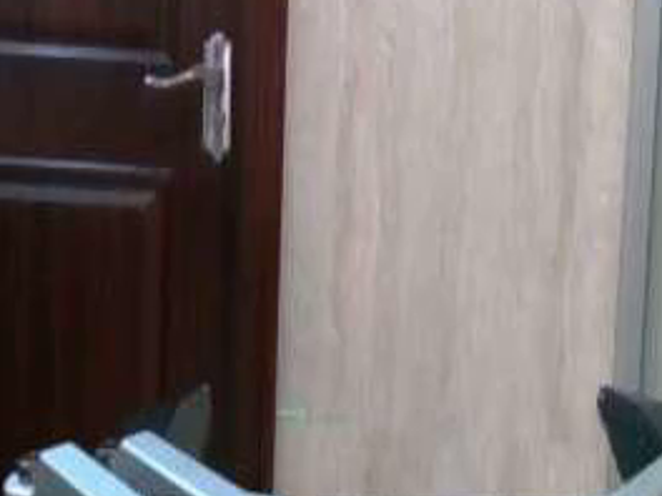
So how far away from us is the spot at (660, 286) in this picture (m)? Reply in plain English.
In this image, the depth of the spot at (660, 286) is roughly 1.14 metres.
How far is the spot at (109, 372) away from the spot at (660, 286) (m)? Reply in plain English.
The spot at (660, 286) lies at a distance from the spot at (109, 372) of about 0.85 metres.
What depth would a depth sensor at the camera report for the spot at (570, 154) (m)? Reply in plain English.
The camera is separated from the spot at (570, 154) by 1.17 metres.
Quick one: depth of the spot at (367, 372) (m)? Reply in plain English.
The distance between the lens and the spot at (367, 372) is 1.22 metres.
